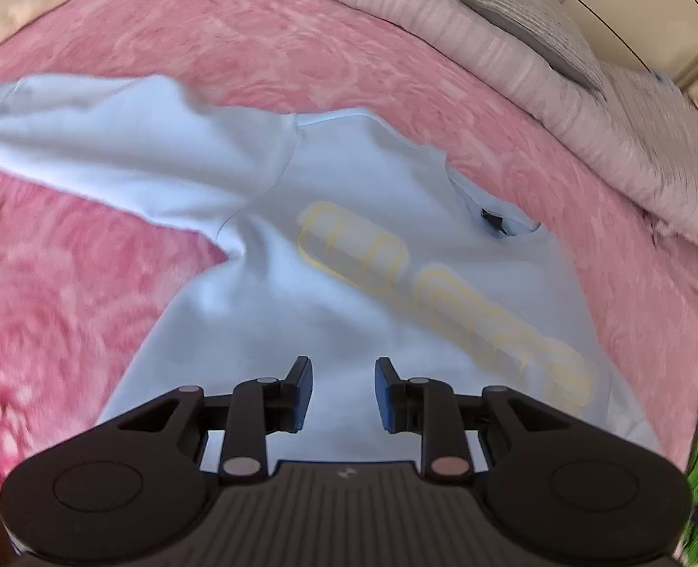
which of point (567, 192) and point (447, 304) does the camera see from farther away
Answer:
Point (567, 192)
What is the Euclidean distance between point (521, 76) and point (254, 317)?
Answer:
0.615 metres
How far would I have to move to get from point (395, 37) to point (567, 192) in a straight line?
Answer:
0.408 metres
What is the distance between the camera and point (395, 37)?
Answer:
0.519 metres
